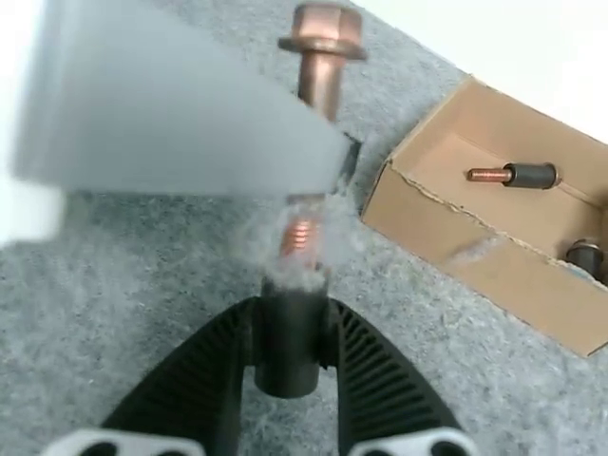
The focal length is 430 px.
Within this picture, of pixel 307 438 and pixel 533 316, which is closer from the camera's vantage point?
pixel 307 438

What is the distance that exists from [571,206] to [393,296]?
0.184m

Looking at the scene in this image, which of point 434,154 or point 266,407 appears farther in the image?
point 434,154

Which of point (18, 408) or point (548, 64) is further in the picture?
point (548, 64)

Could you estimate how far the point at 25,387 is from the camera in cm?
17.0

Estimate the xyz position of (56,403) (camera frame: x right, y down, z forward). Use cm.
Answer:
(-10.2, 6.9, 16.9)

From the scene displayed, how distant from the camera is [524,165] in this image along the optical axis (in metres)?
0.320

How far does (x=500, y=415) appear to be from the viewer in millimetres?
204

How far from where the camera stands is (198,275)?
220 mm

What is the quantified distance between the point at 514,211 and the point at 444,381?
15.4 cm

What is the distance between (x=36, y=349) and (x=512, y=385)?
0.726 feet

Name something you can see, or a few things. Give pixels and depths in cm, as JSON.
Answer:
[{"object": "cardboard box", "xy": [483, 264], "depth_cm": 23.7}, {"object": "black sleeve", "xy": [288, 335], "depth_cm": 12.0}]

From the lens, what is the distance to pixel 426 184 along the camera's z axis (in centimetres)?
30.6

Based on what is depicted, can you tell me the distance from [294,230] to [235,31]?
34.8 cm

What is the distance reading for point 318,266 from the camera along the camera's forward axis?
116 millimetres

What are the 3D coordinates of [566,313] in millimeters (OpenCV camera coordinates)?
(132, 45, 226)

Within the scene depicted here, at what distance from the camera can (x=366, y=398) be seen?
88mm

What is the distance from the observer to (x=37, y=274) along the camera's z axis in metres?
0.202
